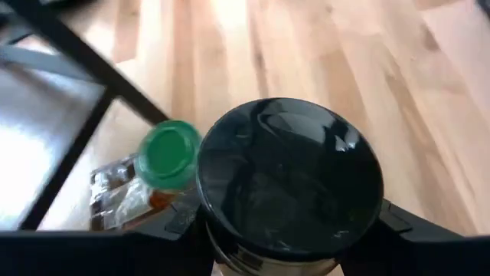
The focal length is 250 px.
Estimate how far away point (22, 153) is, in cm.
17.8
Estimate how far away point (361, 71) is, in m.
0.263
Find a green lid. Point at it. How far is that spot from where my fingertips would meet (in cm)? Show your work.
Where the fingertips would meet: pixel (269, 183), depth ~ 11.0 cm
Green lid: pixel (169, 146), depth ~ 15.4 cm
Forward = object depth - fingertip depth = 15.4 - 11.0 = 4.4 cm
Right of the fingertips ~ -5.8 cm
Down from the fingertips ~ -1.5 cm
Total distance = sqrt(forward**2 + right**2 + down**2) = sqrt(4.4**2 + (-5.8)**2 + (-1.5)**2) = 7.4 cm
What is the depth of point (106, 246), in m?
0.036
